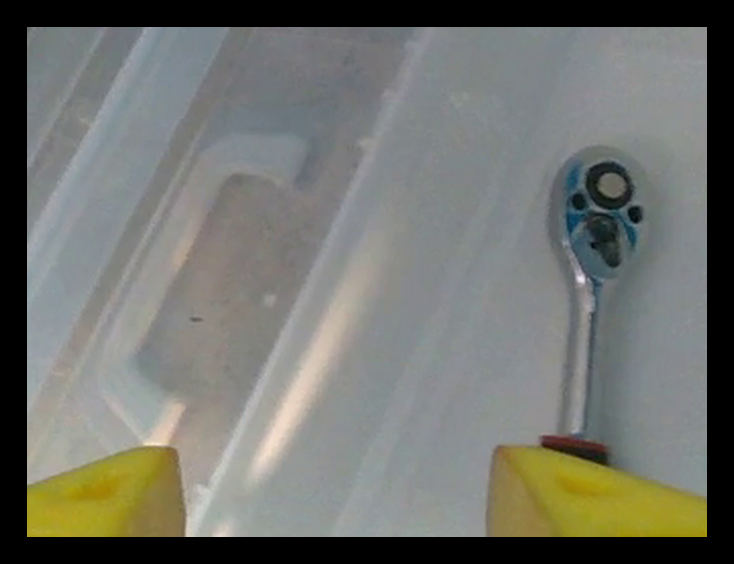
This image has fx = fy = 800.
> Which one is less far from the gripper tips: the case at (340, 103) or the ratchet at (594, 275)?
The ratchet.
